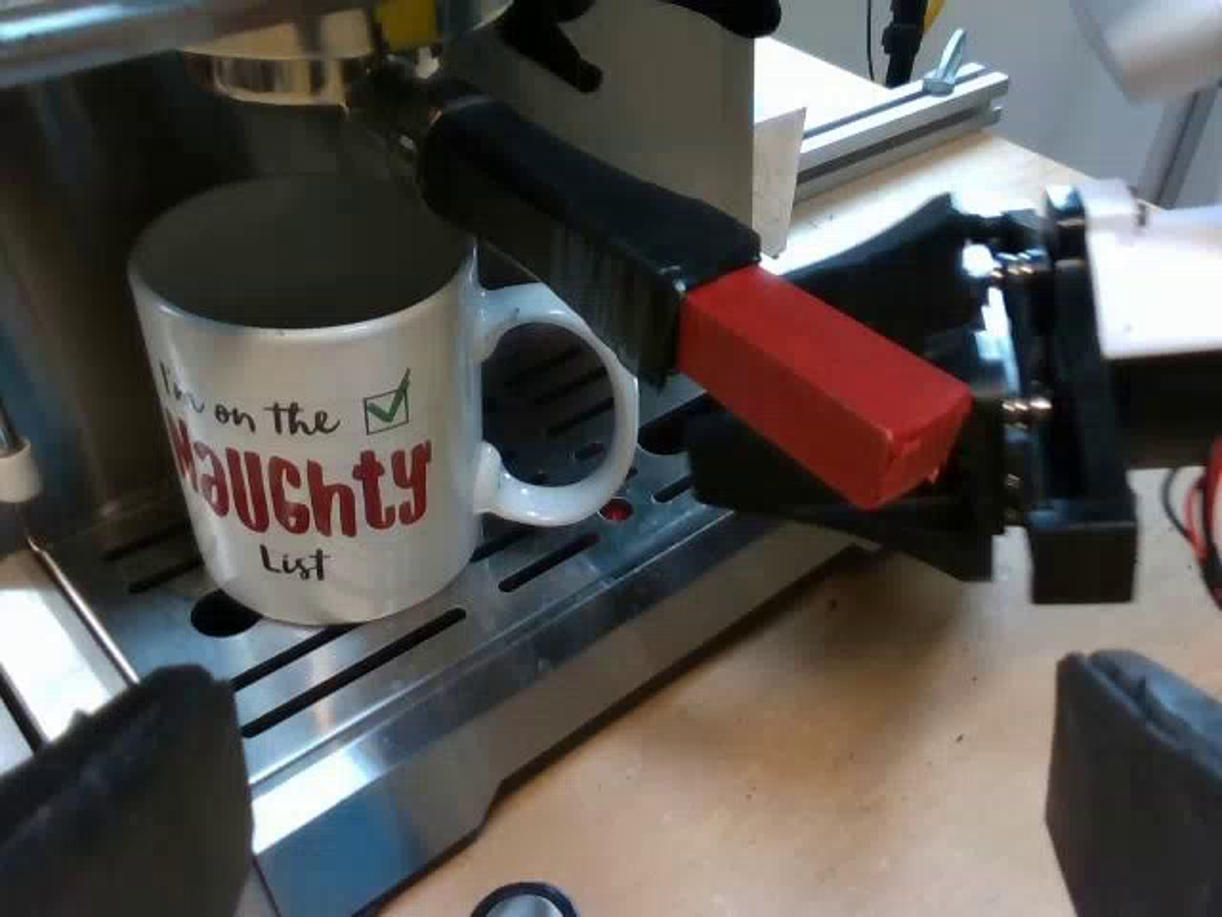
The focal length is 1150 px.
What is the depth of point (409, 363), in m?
0.27
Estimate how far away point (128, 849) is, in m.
0.10
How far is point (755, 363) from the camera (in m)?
0.18
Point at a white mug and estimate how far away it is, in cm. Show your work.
Pixel: (367, 478)
Edges: (344, 176), (444, 585)
Apparent size = sqrt((444 - 344)^2 + (585 - 176)^2) = 421 px
Physical size ≈ 11.3 cm
Depth = focal length * physical size / apparent size = 1150 * 11.3 / 421 = 30.9 cm
